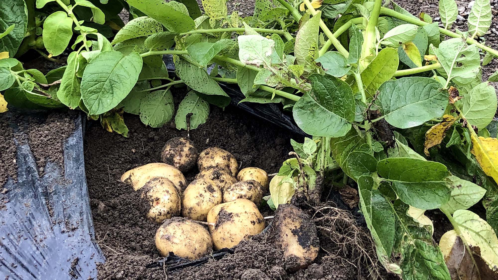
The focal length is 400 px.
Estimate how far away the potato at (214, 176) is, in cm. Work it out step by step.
Edge pixels: (195, 177), (236, 181)
Actual size ≈ 6.1 cm
Size in pixels = √((236 - 195)² + (181 - 177)²) = 41 px
Distance from the camera = focal length × actual size / size in pixels = 400 × 6.1 / 41 = 59.5 cm
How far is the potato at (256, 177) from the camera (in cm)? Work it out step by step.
Edge pixels: (238, 171), (268, 181)
Actual size ≈ 4.7 cm
Size in pixels = √((268 - 238)² + (181 - 171)²) = 32 px
Distance from the camera = focal length × actual size / size in pixels = 400 × 4.7 / 32 = 58.8 cm
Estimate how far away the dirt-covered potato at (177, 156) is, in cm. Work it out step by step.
Edge pixels: (164, 145), (196, 161)
Actual size ≈ 5.6 cm
Size in pixels = √((196 - 164)² + (161 - 145)²) = 36 px
Distance from the camera = focal length × actual size / size in pixels = 400 × 5.6 / 36 = 62.2 cm
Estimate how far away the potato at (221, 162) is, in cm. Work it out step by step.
Edge pixels: (197, 159), (238, 166)
Actual size ≈ 6.6 cm
Size in pixels = √((238 - 197)² + (166 - 159)²) = 42 px
Distance from the camera = focal length × actual size / size in pixels = 400 × 6.6 / 42 = 62.9 cm
